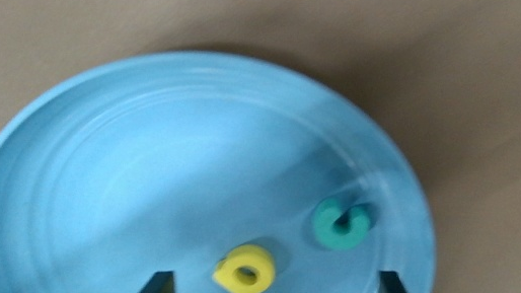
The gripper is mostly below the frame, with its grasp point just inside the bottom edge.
the blue plate seen at (128, 162) left or right of hand - left
wrist image vertical delta from the tool axis to the blue plate seen at (128, 162) - up 1.9 in
